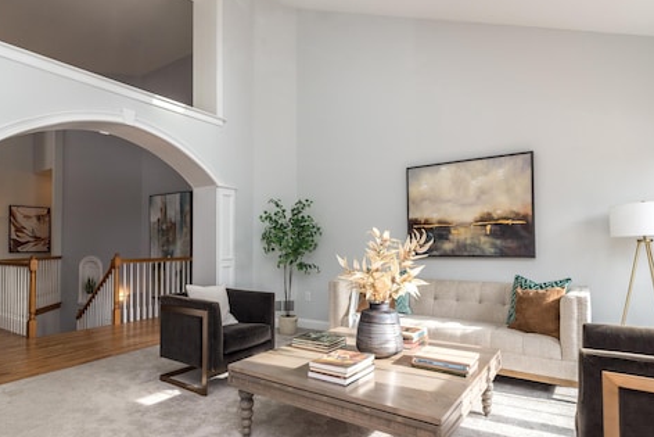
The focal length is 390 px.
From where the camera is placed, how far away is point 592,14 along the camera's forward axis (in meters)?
3.52

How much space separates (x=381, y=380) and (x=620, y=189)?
3.01 m

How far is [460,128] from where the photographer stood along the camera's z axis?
14.4ft

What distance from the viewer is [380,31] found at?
4.97 metres

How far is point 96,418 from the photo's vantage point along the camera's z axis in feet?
8.23

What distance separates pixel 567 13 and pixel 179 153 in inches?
162

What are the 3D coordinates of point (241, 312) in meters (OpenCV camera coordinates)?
(-0.83, 0.92, 3.74)

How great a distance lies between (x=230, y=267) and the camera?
508 cm

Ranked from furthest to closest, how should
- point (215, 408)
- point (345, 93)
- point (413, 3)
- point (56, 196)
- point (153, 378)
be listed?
point (56, 196) → point (345, 93) → point (413, 3) → point (153, 378) → point (215, 408)

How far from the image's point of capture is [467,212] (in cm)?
427

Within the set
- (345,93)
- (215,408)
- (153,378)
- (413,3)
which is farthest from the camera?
(345,93)

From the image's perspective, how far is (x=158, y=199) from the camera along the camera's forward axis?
308 inches

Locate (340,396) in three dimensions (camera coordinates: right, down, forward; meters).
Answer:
(0.06, 0.86, 1.86)

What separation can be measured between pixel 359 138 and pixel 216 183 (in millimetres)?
1917

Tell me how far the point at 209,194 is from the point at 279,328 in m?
1.97

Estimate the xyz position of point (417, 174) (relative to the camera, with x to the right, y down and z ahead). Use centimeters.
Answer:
(105, -51, 462)

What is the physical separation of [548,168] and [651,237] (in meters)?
1.02

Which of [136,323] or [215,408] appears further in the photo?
[136,323]

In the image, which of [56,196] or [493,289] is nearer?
[493,289]

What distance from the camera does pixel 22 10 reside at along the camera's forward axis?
5.76 meters

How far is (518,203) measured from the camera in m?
3.99

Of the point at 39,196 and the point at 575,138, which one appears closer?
the point at 575,138

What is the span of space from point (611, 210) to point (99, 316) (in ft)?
22.6
